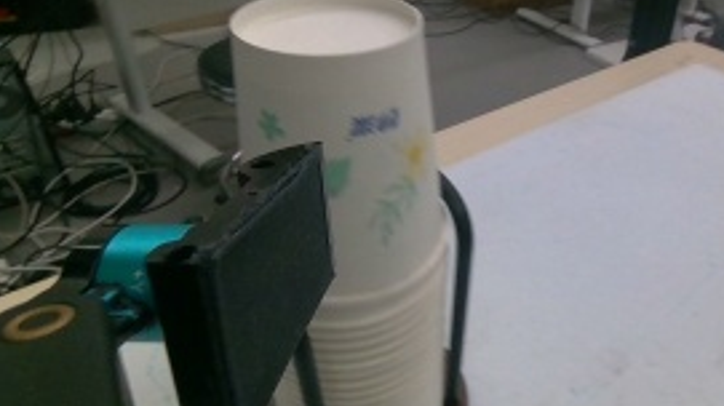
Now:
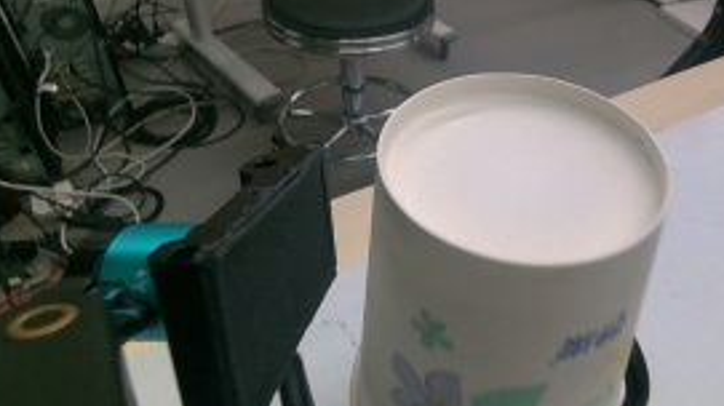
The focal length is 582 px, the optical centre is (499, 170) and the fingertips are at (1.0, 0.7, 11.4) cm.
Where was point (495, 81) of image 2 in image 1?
[324, 0]
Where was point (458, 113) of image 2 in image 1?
[298, 19]
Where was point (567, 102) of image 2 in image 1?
[375, 10]
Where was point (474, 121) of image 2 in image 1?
[308, 22]
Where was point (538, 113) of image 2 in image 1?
[346, 12]
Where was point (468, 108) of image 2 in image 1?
[300, 11]
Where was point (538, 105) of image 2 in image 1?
[347, 9]
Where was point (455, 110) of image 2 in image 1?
[296, 17]
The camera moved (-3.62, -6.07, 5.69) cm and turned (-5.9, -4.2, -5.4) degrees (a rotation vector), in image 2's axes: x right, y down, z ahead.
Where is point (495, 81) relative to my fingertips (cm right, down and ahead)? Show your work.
Same point in image 1: (324, 0)
Lens distortion: small
Corrected for the turn = (324, 0) rotated by (5.9, 4.2, 5.4) degrees = (384, -78)
Parallax in y = -78 - 81 = -159 px
Pixels from centre = -78 - 170 = -248 px
Depth = (focal length * move down - pixels from centre * move ahead) / parallax = (582 * (-6.07) - (-248) * 5.69) / (-159) = (-3532.74 - (-1411.12)) / (-159) = -2121.62 / (-159) = 13.3 cm
Right of the camera = (x - centre x) * depth / focal length = (495 - 499) * 13.3 / 582 = -0.1 cm
Down from the camera = (y - centre y) * depth / focal length = (81 - 170) * 13.3 / 582 = -2.0 cm
Offset = (right, down, depth) - fingertips = (-0.1, -2.0, 13.3) - (1.0, 0.7, 11.4) = (-1.1, -2.7, 1.9) cm
Between the fingers? no
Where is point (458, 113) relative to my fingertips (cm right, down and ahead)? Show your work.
Same point in image 1: (298, 19)
Lens distortion: small
Corrected for the turn = (298, 19) rotated by (5.9, 4.2, 5.4) degrees = (357, -60)
Parallax in y = -60 - 113 = -173 px
Pixels from centre = -60 - 170 = -230 px
Depth = (focal length * move down - pixels from centre * move ahead) / parallax = (582 * (-6.07) - (-230) * 5.69) / (-173) = (-3532.74 - (-1308.7)) / (-173) = -2224.04 / (-173) = 12.9 cm
Right of the camera = (x - centre x) * depth / focal length = (458 - 499) * 12.9 / 582 = -0.9 cm
Down from the camera = (y - centre y) * depth / focal length = (113 - 170) * 12.9 / 582 = -1.3 cm
Offset = (right, down, depth) - fingertips = (-0.9, -1.3, 12.9) - (1.0, 0.7, 11.4) = (-1.9, -2.0, 1.5) cm
Between the fingers? no
